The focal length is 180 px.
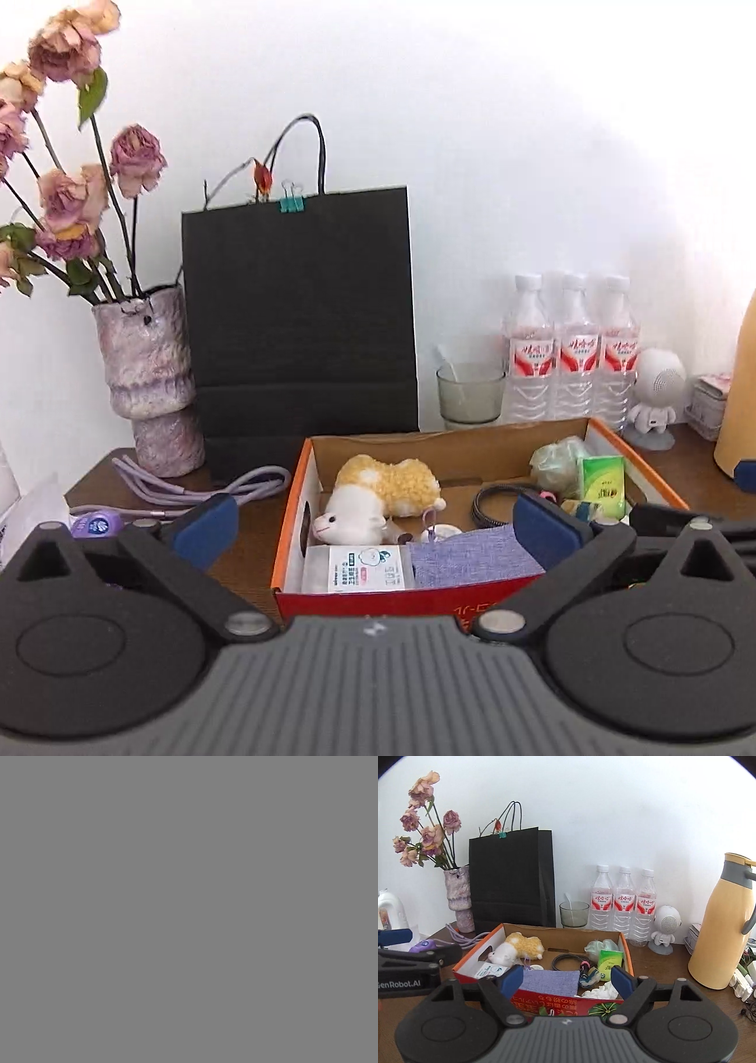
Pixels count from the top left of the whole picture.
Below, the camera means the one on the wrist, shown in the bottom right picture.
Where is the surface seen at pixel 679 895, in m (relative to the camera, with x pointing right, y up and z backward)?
(0.337, 0.094, -0.447)

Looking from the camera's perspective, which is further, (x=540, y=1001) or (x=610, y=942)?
(x=610, y=942)

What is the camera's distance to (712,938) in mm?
294

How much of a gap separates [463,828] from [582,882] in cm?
50.3

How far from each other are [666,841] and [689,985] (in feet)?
1.554

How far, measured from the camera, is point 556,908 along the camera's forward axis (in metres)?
0.558

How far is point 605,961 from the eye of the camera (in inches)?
13.90

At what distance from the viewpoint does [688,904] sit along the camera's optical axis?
44.9 centimetres

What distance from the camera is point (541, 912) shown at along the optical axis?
1.483 feet

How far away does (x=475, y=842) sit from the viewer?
1.399 feet

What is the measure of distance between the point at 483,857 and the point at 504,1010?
491 mm

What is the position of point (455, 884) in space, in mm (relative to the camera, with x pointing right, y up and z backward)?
(-370, 137, -483)

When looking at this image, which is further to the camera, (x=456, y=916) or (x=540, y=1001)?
(x=456, y=916)

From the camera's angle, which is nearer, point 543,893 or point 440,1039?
point 440,1039

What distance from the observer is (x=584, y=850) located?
18.41 inches

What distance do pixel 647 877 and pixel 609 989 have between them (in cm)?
31.0

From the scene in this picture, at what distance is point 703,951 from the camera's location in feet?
1.051
